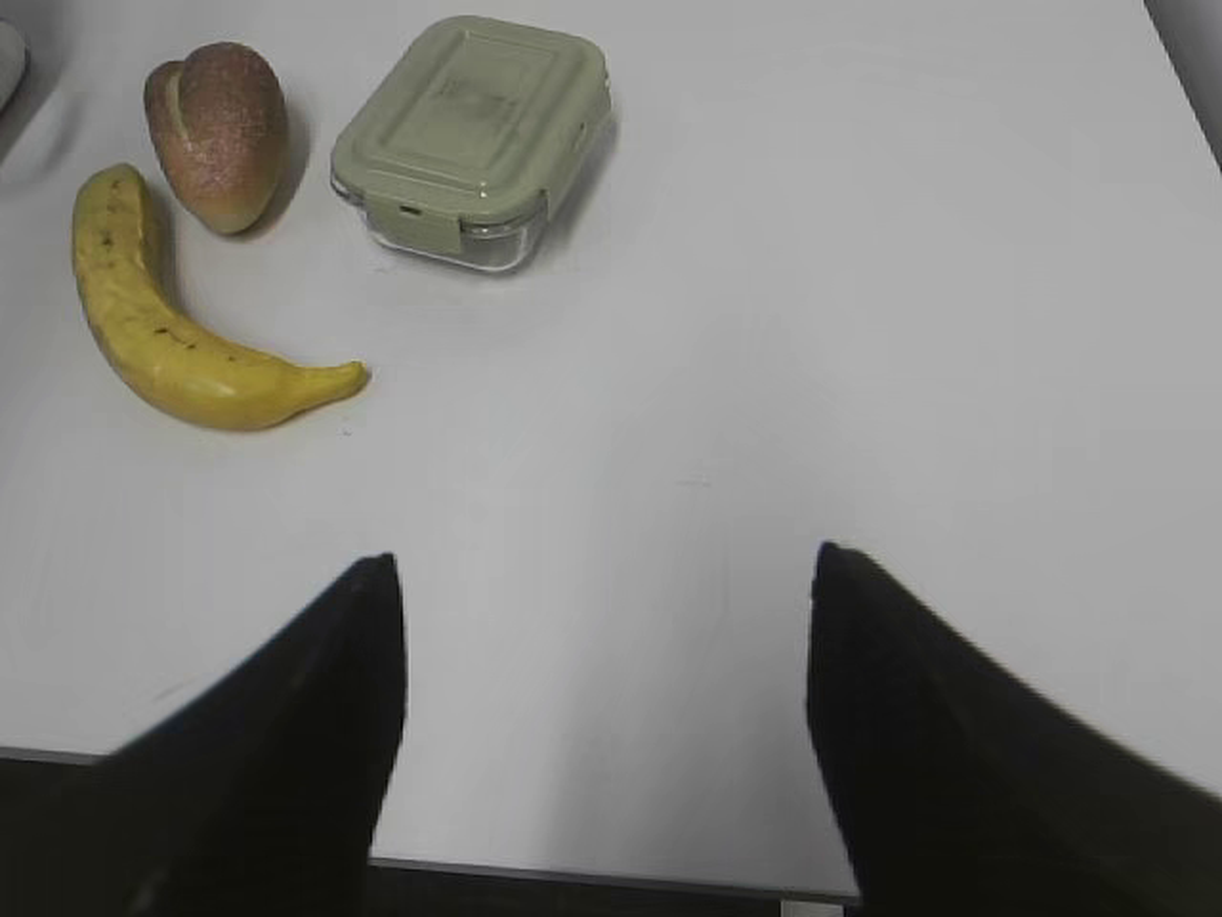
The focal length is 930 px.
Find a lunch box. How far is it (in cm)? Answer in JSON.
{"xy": [474, 134], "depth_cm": 43.1}
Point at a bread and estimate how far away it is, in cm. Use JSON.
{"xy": [222, 130], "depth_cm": 44.1}
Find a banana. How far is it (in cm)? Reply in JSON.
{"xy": [161, 325], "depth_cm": 39.1}
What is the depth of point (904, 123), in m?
0.532
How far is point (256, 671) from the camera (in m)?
0.089
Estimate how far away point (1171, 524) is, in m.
0.383
